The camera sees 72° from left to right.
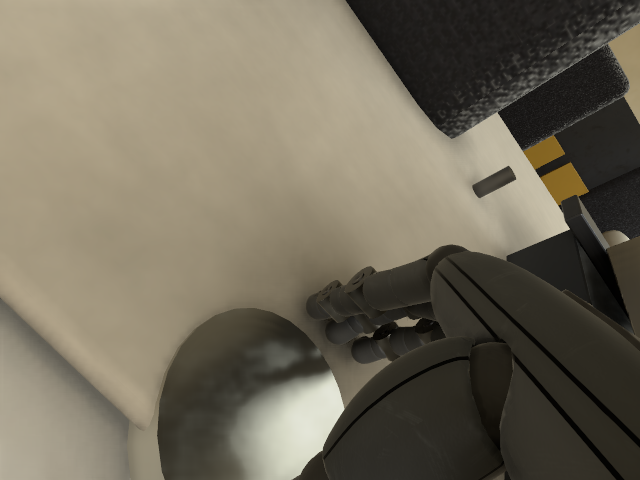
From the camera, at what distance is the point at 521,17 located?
0.373 meters

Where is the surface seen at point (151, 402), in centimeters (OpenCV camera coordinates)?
(-4.8, 4.6, 12.5)

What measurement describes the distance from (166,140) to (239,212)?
0.040 metres

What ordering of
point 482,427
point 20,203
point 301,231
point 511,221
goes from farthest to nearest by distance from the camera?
point 511,221, point 301,231, point 20,203, point 482,427

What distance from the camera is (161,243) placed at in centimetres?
15.0

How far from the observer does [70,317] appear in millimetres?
119

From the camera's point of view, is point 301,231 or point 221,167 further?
point 301,231

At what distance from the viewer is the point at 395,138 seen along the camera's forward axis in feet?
1.160

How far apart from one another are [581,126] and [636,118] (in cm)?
35.1

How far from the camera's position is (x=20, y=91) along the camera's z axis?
136 mm

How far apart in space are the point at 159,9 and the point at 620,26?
1.242 feet

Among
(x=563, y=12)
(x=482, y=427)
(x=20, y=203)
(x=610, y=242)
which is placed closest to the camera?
(x=482, y=427)

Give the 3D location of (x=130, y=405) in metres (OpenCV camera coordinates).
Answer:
(-0.053, 0.046, 0.123)

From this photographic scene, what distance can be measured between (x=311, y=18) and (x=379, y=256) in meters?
0.199

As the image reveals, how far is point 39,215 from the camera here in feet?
0.407

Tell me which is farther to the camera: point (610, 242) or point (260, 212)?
point (610, 242)

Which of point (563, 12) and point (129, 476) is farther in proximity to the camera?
point (563, 12)

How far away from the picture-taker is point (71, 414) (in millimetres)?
123

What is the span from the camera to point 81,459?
12.0cm

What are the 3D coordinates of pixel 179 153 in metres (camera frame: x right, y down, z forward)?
(-0.056, -0.034, 0.174)

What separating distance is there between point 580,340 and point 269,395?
0.358ft

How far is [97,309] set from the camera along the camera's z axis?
12.5 centimetres
